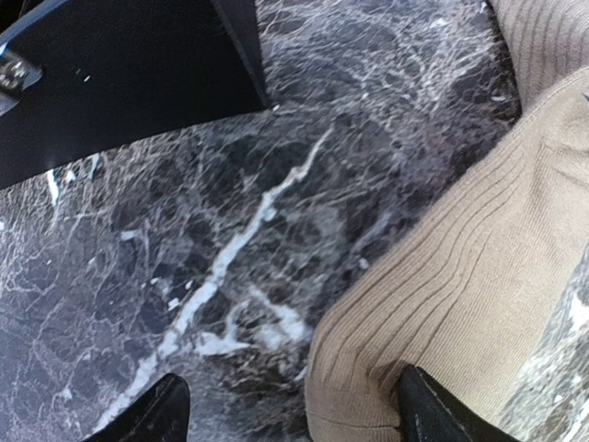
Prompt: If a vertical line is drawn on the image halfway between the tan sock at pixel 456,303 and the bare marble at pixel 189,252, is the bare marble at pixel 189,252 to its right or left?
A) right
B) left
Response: B

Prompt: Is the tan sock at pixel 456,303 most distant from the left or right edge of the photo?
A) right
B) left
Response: B

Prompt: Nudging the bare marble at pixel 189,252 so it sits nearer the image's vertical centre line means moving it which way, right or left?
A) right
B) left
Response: A

